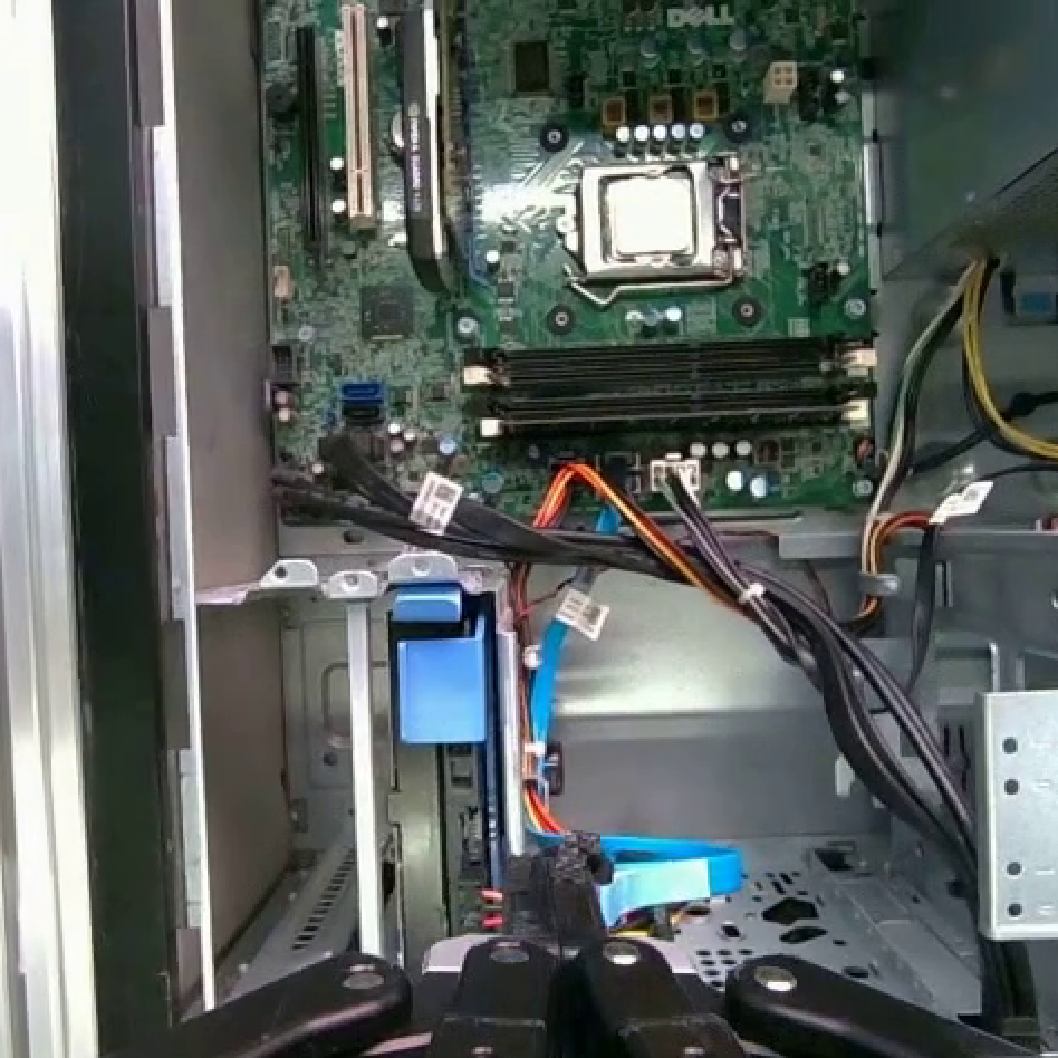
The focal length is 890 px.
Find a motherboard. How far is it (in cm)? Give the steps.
Position in the image: (565, 224)
Edge pixels: (268, 257), (867, 257)
Apparent span = 867 - 268 = 599 px
Physical span ~ 24.4 cm
Distance = focal length * physical span / apparent span = 890 * 24.4 / 599 = 36.3 cm
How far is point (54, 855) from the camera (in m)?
0.394
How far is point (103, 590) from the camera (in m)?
0.209
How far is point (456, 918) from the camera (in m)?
0.229
